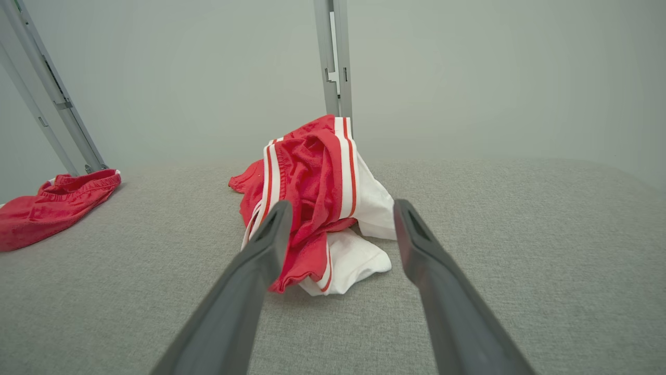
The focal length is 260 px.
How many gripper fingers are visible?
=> Two gripper fingers.
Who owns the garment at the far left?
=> The photo can't show who owns it.
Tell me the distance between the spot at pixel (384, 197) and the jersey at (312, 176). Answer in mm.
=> 74
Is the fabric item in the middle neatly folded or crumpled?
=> It is crumpled into a loose heap.
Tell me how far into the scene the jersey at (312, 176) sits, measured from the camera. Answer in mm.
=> 251
